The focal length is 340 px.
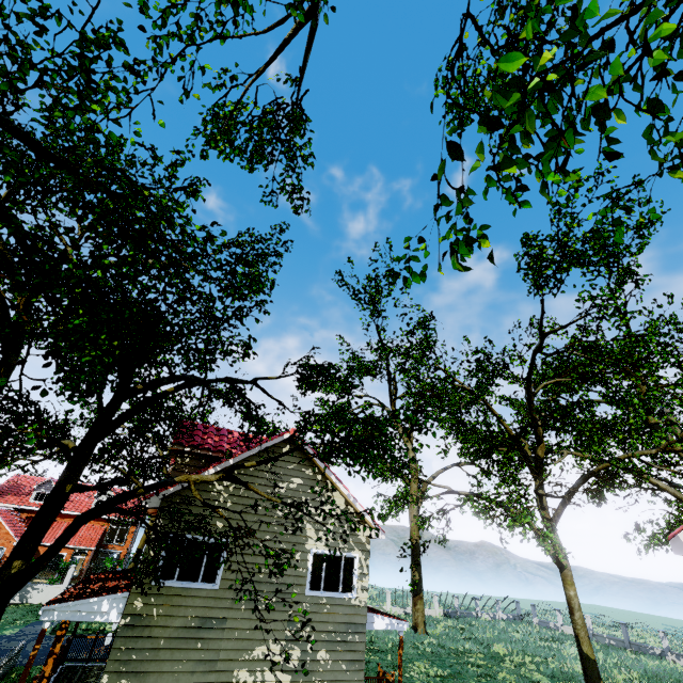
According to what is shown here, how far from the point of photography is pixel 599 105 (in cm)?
388

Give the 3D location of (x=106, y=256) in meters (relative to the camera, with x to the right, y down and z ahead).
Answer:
(-3.85, -1.39, 5.59)

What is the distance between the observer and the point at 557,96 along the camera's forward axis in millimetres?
3678

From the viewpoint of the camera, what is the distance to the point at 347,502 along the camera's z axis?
14.0 metres

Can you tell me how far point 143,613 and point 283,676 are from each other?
15.8 ft

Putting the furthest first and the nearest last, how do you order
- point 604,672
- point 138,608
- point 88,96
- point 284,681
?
point 604,672 → point 284,681 → point 138,608 → point 88,96

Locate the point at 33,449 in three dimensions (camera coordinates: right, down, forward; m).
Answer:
(-5.35, 1.88, 5.94)

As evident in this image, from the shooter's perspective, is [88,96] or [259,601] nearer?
[88,96]

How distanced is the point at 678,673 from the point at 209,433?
3634cm

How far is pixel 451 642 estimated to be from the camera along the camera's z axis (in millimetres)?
26641

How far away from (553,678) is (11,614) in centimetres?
3479

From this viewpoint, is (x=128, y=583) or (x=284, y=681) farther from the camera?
(x=128, y=583)

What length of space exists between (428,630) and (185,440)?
29.9 meters

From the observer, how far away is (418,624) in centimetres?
2831

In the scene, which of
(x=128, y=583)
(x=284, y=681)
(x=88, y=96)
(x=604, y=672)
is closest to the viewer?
(x=88, y=96)

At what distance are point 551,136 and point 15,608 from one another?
3850cm

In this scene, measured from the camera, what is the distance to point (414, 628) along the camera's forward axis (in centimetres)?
2838

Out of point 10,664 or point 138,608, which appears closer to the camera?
point 138,608

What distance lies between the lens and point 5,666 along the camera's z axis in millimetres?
13250

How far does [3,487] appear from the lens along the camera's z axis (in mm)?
38812

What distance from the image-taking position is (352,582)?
12875mm

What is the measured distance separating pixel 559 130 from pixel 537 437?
22197 millimetres

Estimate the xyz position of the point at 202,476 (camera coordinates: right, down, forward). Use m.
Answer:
(-2.90, 2.81, 7.12)
